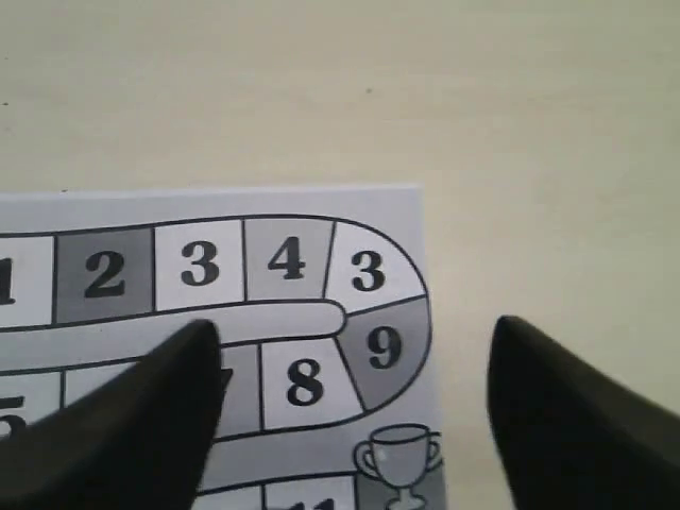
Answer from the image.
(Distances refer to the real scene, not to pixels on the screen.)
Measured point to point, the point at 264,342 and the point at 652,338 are 233mm apart.
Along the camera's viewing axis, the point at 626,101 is 347mm out.
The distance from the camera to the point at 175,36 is 298mm.
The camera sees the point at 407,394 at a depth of 284mm.
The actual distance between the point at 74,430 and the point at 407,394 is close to 233mm.
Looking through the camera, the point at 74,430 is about 71mm away.
